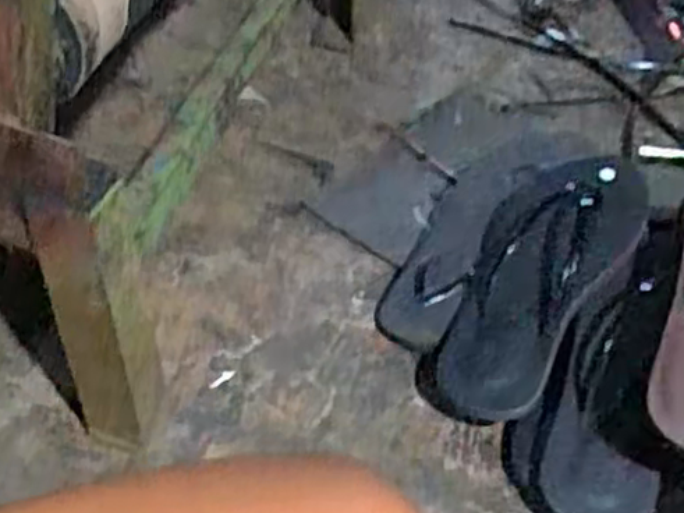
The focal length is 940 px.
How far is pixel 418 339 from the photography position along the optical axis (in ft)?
2.413

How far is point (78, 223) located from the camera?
0.537m

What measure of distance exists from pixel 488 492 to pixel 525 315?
0.454ft

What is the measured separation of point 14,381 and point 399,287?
310mm

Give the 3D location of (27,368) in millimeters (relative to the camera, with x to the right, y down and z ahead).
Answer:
(-235, 83, 674)

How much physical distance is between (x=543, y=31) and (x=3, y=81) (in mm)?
747

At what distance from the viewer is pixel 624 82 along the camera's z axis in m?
1.065

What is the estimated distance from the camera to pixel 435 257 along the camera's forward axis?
0.789m

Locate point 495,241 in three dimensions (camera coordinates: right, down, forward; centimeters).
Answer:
(11.9, -1.2, 77.2)

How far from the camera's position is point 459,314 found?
2.422ft

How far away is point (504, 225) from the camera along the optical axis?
779mm

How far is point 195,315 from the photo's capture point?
75.0cm

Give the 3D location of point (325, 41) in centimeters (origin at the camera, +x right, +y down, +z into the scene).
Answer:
(-2.3, -24.1, 105.0)

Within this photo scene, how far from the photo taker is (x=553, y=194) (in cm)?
75.8

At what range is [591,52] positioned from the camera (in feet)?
3.598
